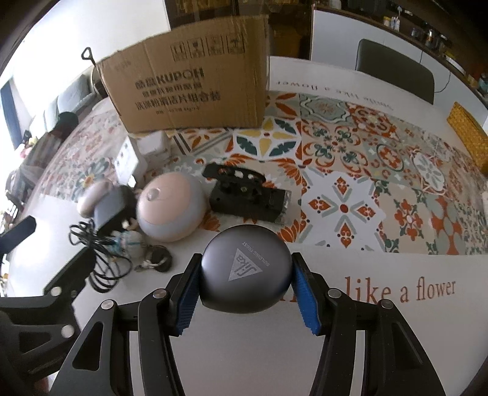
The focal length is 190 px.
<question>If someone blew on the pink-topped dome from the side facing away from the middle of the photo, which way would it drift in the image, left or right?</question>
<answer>Right.</answer>
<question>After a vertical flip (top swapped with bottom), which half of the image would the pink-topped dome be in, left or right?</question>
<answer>Left.</answer>
